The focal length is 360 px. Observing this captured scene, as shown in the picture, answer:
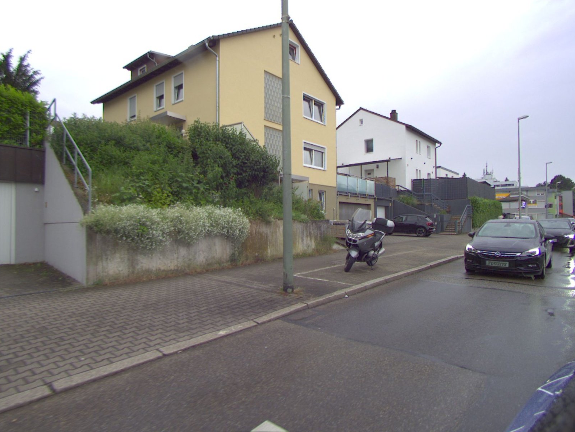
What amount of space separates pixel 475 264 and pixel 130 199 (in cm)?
870

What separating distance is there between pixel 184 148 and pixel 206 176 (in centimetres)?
231

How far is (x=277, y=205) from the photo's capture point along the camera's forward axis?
12193mm

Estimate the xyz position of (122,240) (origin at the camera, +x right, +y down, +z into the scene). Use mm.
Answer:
(-3478, 501, 7274)

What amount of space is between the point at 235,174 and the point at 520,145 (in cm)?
3310

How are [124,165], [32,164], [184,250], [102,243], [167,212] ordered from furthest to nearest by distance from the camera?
[32,164] > [124,165] > [184,250] > [167,212] > [102,243]

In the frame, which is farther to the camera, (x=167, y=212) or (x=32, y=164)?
(x=32, y=164)

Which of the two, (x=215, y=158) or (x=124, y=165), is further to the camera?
(x=215, y=158)

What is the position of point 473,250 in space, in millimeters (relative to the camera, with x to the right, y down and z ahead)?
(4947, 880, 9892)

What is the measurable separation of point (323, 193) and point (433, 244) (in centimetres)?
765

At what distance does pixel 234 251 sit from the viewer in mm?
9788

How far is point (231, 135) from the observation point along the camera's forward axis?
12.0 metres

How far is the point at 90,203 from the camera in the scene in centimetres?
747

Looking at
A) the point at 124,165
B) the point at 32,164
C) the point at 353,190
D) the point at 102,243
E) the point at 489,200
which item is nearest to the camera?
the point at 102,243

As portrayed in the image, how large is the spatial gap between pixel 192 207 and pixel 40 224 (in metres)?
5.14

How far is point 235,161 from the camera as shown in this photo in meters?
11.4

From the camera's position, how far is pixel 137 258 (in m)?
7.53

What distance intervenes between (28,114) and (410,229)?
71.2 feet

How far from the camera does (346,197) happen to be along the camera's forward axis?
25004mm

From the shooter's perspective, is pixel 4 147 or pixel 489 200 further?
pixel 489 200

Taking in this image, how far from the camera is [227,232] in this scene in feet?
31.2

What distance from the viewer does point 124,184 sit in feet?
26.6

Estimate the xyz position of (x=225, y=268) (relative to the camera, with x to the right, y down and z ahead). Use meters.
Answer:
(-1.58, 1.28, 8.90)
